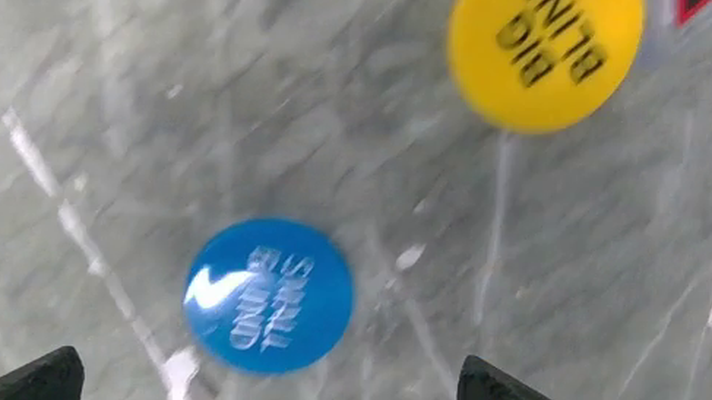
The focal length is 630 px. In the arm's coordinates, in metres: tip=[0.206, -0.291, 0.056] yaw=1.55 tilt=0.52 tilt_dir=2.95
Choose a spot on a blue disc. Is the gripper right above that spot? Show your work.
Blue disc: at (268, 289)
Going straight down, the gripper lands at: (262, 301)
Error right in the picture: about 0.002 m
Error up in the picture: about 0.003 m
Picture right, in the arm's axes = (cos(yaw), sin(yaw)) = (cos(1.55), sin(1.55)) = (0.021, 1.000)
Picture up, in the arm's axes = (-sin(yaw), cos(yaw)) = (-1.000, 0.021)
Move = error right * picture right + error up * picture up = 0.002 * (0.021, 1.000) + 0.003 * (-1.000, 0.021) = (-0.003, 0.002) m
New position = tip + move = (0.206, -0.291) + (-0.003, 0.002) = (0.203, -0.289) m
Distance to move = sqrt((-0.003)^2 + 0.002^2) = 0.004 m
Lined up (within 0.02 m)? 0.004 < 0.02, so yes
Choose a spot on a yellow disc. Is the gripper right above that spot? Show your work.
Yellow disc: at (548, 15)
Going straight down, the gripper lands at: (262, 301)
Error right in the picture: about 0.072 m
Error up in the picture: about 0.078 m
Picture right, in the arm's axes = (cos(yaw), sin(yaw)) = (cos(1.55), sin(1.55)) = (0.021, 1.000)
Picture up, in the arm's axes = (-sin(yaw), cos(yaw)) = (-1.000, 0.021)
Move = error right * picture right + error up * picture up = 0.072 * (0.021, 1.000) + 0.078 * (-1.000, 0.021) = (-0.076, 0.074) m
New position = tip + move = (0.206, -0.291) + (-0.076, 0.074) = (0.130, -0.217) m
Distance to move = sqrt((-0.076)^2 + 0.074^2) = 0.106 m
Lined up (within 0.02 m)? 0.106 >= 0.02, so no
